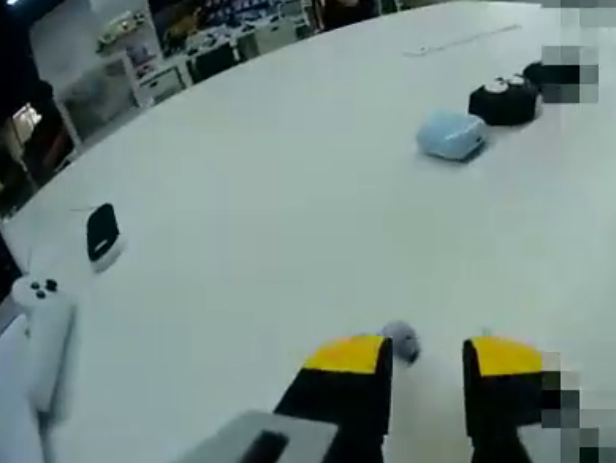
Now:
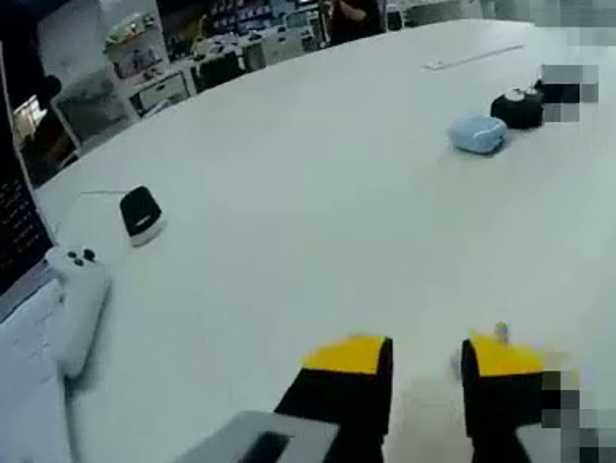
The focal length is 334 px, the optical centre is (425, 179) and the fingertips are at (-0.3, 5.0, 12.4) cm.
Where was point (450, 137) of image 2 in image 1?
[420, 141]
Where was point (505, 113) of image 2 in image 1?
[486, 108]
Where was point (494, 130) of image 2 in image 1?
[470, 131]
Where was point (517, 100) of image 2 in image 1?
[499, 92]
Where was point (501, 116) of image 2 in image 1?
[480, 112]
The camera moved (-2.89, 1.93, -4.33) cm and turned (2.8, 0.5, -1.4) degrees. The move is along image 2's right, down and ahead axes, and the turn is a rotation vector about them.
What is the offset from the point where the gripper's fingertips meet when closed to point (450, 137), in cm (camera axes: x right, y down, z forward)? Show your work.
Match in image 1: (420, 141)
Lens distortion: small
Corrected for the turn = (420, 141) rotated by (-2.8, -0.5, 1.4) degrees = (418, 157)
Shift in x = 418 - 450 = -32 px
Pixels from centre = 418 - 425 = -7 px
Depth = (focal length * move right - pixels from centre * move ahead) / shift = (334 * (-2.89) - (-7) * (-4.33)) / (-32) = (-965.26 - 30.31) / (-32) = -995.57 / (-32) = 31.1 cm
Right of the camera = (x - centre x) * depth / focal length = (450 - 425) * 31.1 / 334 = 2.3 cm
Down from the camera = (y - centre y) * depth / focal length = (137 - 179) * 31.1 / 334 = -3.9 cm
From the fingertips = (right, down, depth) - fingertips = (2.3, -3.9, 31.1) - (-0.3, 5.0, 12.4) = (2.6, -8.9, 18.7) cm
Between the fingers? no
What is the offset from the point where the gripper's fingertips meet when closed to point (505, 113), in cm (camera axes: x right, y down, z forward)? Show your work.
Match in image 1: (486, 108)
Lens distortion: too large to triangulate
Depth: about 33.5 cm
Right of the camera: about 8.3 cm
Down from the camera: about -6.9 cm
From the fingertips = (right, down, depth) - fingertips = (8.3, -6.9, 33.5) - (-0.3, 5.0, 12.4) = (8.6, -11.9, 21.1) cm
Between the fingers? no
